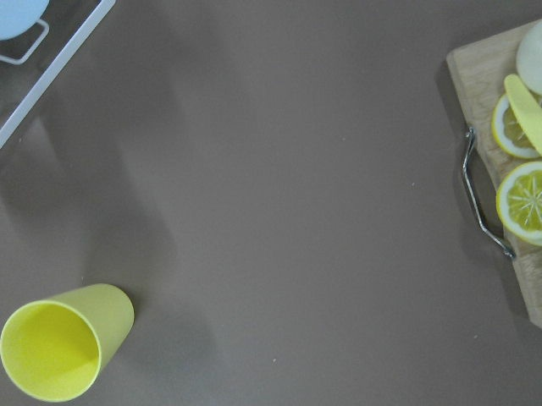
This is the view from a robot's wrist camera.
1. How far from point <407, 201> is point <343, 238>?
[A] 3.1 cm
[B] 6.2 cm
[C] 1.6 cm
B
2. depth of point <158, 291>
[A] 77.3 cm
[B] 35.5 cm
B
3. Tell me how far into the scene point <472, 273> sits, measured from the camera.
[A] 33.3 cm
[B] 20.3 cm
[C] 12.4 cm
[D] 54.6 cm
A
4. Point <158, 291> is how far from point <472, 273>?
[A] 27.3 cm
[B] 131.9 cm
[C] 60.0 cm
A
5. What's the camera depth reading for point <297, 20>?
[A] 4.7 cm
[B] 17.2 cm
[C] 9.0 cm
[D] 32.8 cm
D
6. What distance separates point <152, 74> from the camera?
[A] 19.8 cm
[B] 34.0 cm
B
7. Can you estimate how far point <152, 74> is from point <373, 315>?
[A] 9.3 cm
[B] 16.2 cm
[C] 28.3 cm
C
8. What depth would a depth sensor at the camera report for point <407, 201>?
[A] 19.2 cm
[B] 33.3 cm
B
